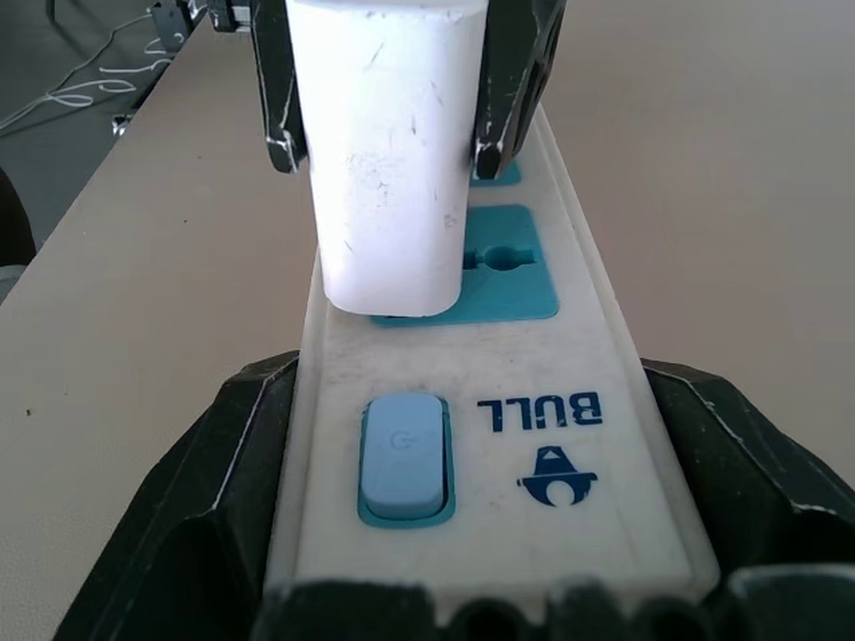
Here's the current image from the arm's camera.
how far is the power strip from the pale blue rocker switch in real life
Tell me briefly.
Roughly 1.4 centimeters in a straight line.
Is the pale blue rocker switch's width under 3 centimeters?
yes
